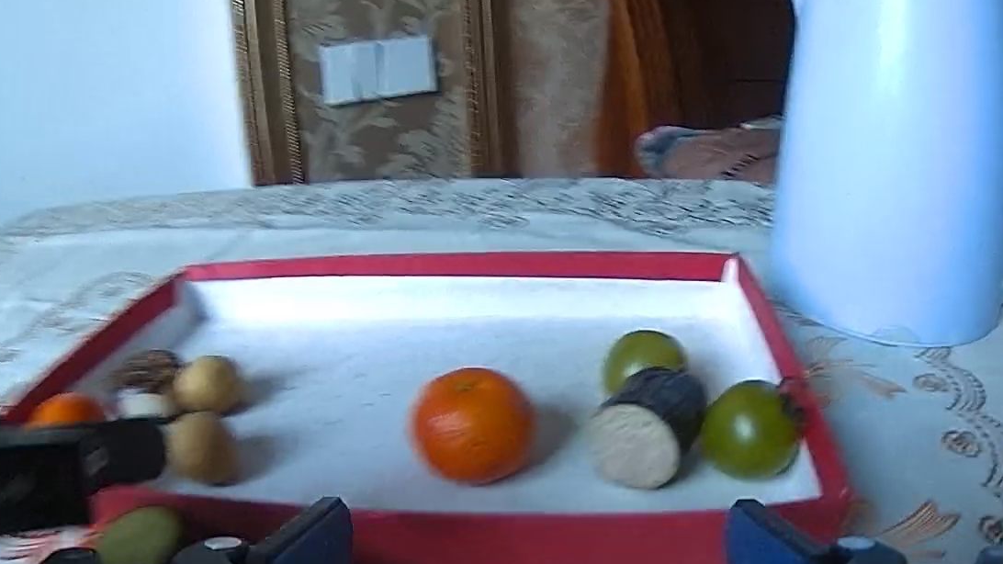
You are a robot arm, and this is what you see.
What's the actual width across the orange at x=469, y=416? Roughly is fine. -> ~0.04 metres
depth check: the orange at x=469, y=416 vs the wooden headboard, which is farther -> The wooden headboard
